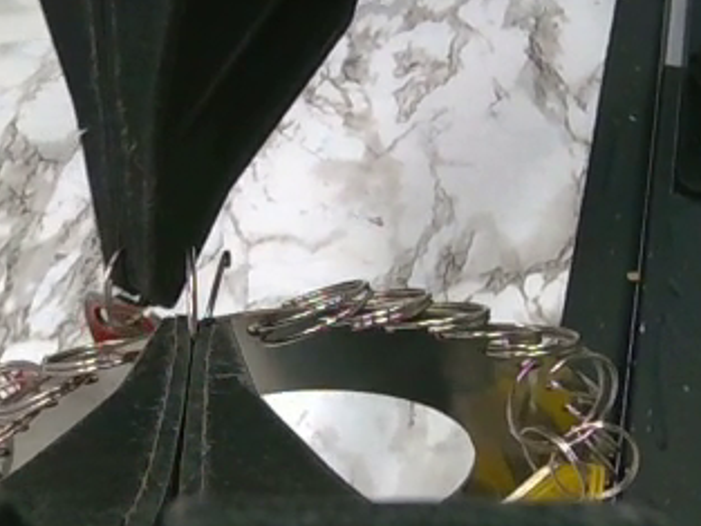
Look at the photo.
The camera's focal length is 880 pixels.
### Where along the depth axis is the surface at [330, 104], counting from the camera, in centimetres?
56.4

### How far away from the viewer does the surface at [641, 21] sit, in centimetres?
62.1

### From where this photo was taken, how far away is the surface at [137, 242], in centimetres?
17.0

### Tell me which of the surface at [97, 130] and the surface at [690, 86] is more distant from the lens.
surface at [690, 86]

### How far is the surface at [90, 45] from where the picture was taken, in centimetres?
15.4

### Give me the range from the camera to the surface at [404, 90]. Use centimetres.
57.3

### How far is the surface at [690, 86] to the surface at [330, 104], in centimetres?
22.5

